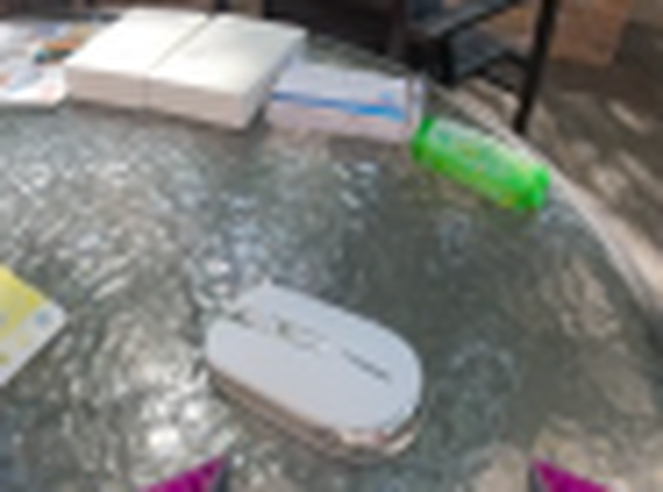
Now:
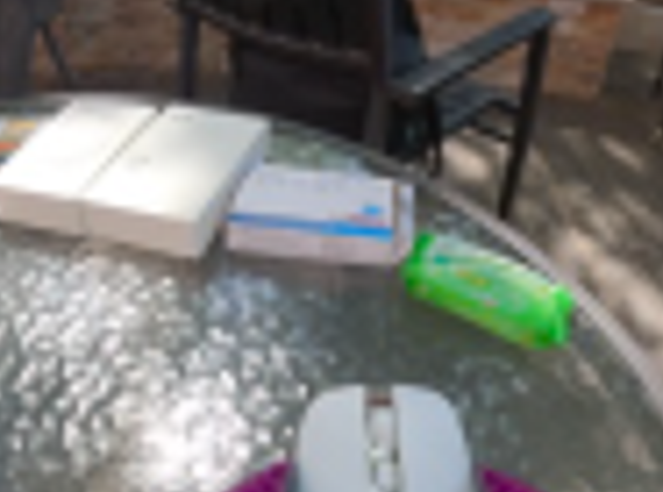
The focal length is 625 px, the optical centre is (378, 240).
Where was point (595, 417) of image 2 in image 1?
[562, 264]
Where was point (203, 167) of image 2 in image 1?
[250, 59]
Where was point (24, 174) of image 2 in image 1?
[97, 58]
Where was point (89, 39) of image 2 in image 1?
out of view
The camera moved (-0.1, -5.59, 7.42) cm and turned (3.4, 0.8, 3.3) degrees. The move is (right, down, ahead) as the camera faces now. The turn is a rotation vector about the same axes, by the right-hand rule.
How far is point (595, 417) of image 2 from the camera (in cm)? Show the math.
Same point in image 1: (562, 264)
Lens distortion: too large to triangulate
Estimated depth: about 27.9 cm
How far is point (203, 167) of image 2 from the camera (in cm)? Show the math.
Same point in image 1: (250, 59)
Lens distortion: too large to triangulate
Estimated depth: about 37.0 cm
